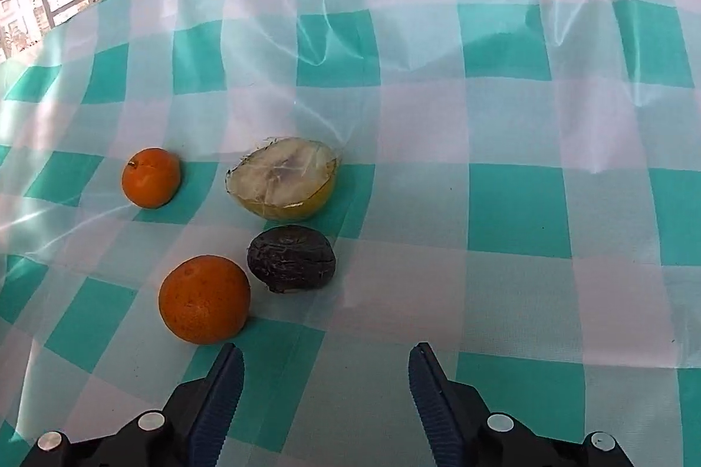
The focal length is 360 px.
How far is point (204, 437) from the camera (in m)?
0.076
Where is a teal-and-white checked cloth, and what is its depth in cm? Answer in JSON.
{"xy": [565, 199], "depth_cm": 16.5}
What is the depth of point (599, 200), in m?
0.156
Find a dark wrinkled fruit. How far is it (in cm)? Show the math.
Position in the image: (289, 257)
Opposite edges: (247, 263), (333, 253)
Apparent size = sqrt((333 - 247)^2 + (263 - 253)^2) = 87 px
True size ≈ 3.8 cm
Distance = focal length * true size / apparent size = 360 * 3.8 / 87 = 15.7 cm
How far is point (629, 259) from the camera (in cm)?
13.9
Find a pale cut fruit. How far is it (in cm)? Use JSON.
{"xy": [286, 180], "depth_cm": 19.0}
